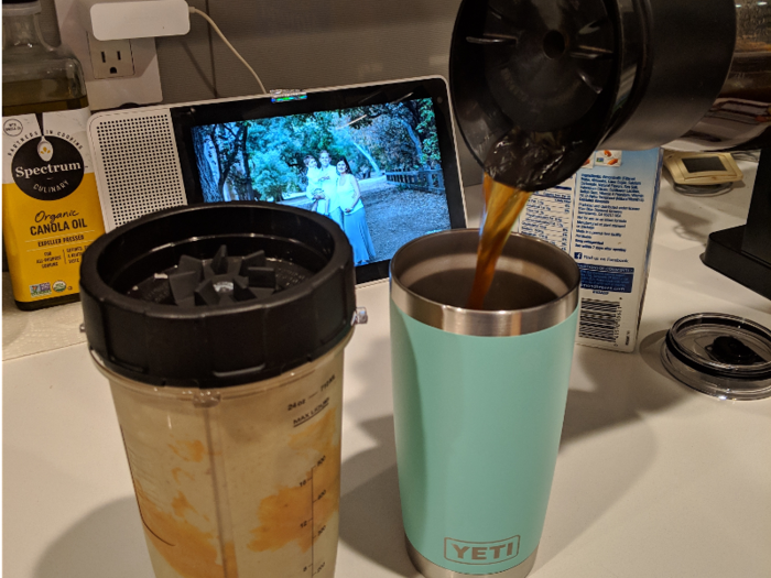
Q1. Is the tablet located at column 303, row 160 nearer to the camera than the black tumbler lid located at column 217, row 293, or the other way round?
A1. The black tumbler lid

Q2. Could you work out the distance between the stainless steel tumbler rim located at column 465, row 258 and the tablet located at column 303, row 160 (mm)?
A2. Around 231 mm

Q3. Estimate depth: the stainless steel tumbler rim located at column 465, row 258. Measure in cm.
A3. Around 51.6 cm

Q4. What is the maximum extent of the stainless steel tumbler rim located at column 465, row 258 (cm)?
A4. Around 8.9 cm

